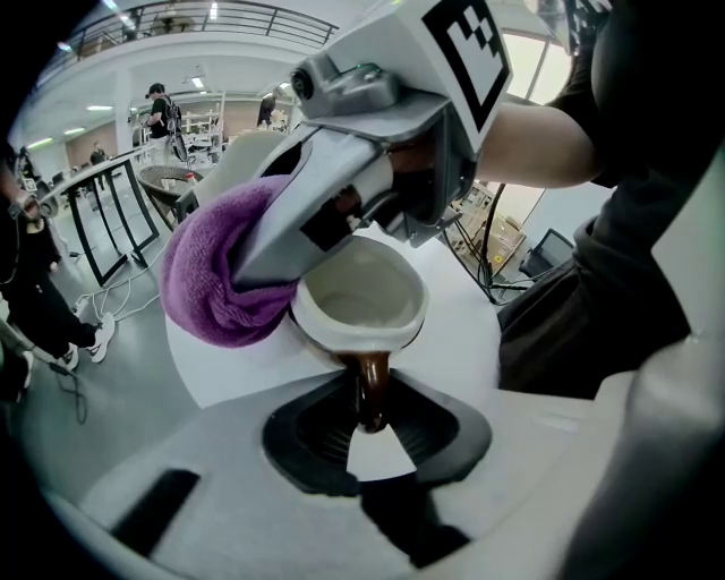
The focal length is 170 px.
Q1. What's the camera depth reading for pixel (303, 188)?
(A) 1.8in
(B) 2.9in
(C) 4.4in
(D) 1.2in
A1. B

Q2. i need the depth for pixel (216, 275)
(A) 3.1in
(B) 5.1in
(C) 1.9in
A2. A

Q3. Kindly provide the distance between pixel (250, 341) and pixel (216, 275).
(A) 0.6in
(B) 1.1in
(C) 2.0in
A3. C

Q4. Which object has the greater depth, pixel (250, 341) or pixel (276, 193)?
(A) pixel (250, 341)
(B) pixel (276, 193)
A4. A

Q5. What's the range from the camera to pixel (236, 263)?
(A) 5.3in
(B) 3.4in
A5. B

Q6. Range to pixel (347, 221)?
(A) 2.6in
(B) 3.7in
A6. B

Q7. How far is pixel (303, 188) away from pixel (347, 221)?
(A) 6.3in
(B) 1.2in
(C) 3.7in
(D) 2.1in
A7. B

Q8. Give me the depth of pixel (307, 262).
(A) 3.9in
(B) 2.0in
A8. A

